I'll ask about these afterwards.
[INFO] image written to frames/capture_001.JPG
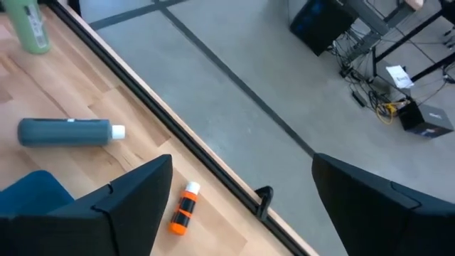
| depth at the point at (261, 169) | 161.9 cm. |
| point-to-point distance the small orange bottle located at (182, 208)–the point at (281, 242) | 24.4 cm. |
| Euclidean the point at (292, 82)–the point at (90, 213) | 228.5 cm. |
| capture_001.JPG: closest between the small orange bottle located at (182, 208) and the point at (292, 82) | The small orange bottle located at (182, 208). |
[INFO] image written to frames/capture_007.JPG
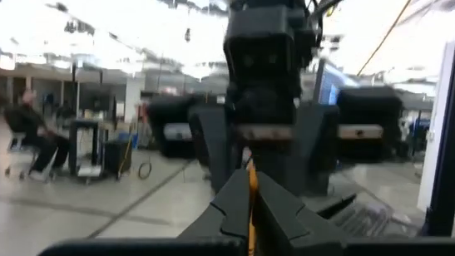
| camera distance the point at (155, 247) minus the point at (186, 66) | -530.1 cm. |
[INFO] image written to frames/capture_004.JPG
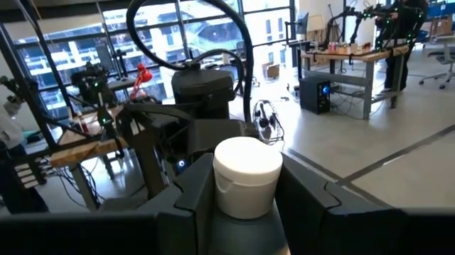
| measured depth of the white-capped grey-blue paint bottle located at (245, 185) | 8.0 cm. |
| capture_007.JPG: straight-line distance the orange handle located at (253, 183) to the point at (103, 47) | 594.8 cm. |
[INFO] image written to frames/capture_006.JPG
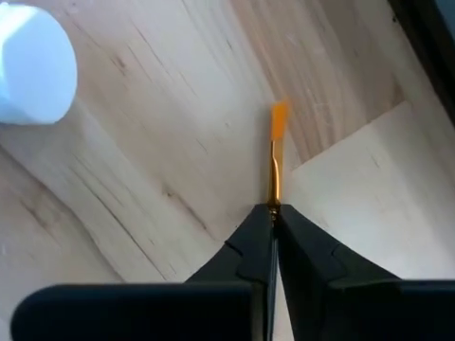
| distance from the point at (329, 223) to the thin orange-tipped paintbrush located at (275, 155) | 3.1 cm. |
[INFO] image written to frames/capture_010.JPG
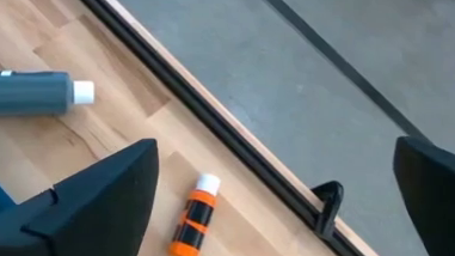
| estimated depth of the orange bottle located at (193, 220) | 45.6 cm. |
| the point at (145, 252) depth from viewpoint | 46.0 cm. |
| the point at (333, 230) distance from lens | 52.5 cm. |
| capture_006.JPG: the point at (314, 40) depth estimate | 9.1 cm. |
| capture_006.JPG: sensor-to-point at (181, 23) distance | 9.5 cm. |
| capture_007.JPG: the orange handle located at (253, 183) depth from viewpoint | 9.3 cm. |
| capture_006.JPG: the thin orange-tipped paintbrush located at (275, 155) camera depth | 10.2 cm. |
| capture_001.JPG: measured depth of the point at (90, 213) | 5.6 cm. |
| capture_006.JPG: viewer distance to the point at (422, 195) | 10.1 cm. |
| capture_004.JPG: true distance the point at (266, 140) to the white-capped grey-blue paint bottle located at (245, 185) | 276.6 cm. |
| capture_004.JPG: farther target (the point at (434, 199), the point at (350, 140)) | The point at (350, 140). |
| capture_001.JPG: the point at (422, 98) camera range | 286.3 cm. |
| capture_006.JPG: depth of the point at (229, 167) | 10.6 cm. |
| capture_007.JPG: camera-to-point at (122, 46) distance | 528.9 cm. |
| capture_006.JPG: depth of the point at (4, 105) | 7.5 cm. |
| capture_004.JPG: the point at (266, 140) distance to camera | 279.9 cm. |
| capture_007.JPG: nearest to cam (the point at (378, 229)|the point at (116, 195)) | The point at (378, 229). |
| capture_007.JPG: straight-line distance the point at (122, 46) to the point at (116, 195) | 297.1 cm. |
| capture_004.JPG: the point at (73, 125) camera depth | 183.9 cm. |
